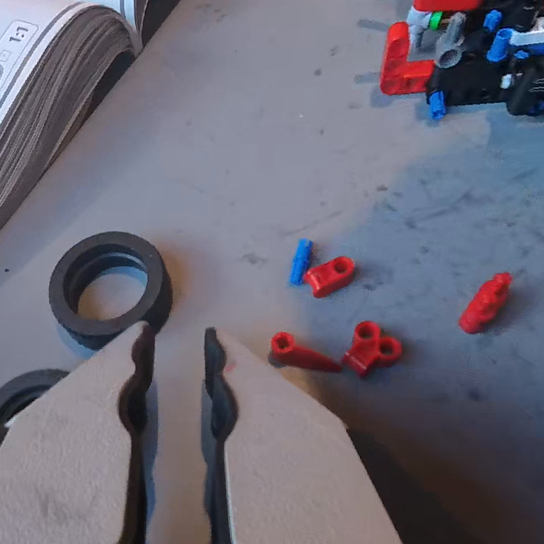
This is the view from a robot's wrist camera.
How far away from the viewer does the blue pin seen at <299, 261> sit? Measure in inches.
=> approximately 7.2 in
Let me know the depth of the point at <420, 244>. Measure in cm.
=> approximately 19.1 cm
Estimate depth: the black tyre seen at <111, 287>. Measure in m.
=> approximately 0.185 m
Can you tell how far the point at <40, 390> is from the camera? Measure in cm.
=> approximately 14.2 cm
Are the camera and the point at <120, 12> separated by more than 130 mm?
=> yes
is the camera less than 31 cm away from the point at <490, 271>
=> yes
